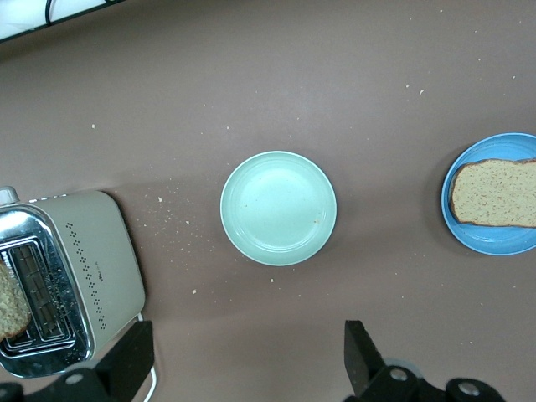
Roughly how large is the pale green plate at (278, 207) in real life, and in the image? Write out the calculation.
True size ≈ 19.8 cm
Edges: (237, 167), (319, 249)
Size in pixels = √((319 - 237)² + (249 - 167)²) = 116 px
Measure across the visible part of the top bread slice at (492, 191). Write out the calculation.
True size ≈ 10.6 cm
Edges: (492, 159), (492, 225)
Size in pixels = 225 - 159 = 66 px
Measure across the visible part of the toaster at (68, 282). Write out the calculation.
True size ≈ 18.8 cm
Edges: (18, 282), (141, 282)
Size in pixels = 141 - 18 = 123 px
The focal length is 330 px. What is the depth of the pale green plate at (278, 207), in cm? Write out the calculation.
Distance from the camera = focal length · true size / size in pixels = 330 · 19.8 / 116 = 56.3 cm
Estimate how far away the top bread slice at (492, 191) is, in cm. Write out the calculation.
Distance from the camera = focal length · true size / size in pixels = 330 · 10.6 / 66 = 53.0 cm
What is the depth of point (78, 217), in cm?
47.6
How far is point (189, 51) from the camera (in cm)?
54.1
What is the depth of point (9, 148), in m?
0.60
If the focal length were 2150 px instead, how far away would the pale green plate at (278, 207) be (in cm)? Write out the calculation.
Distance from the camera = focal length · true size / size in pixels = 2150 · 19.8 / 116 = 367.0 cm
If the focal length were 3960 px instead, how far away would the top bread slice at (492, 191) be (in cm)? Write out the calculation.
Distance from the camera = focal length · true size / size in pixels = 3960 · 10.6 / 66 = 636.0 cm
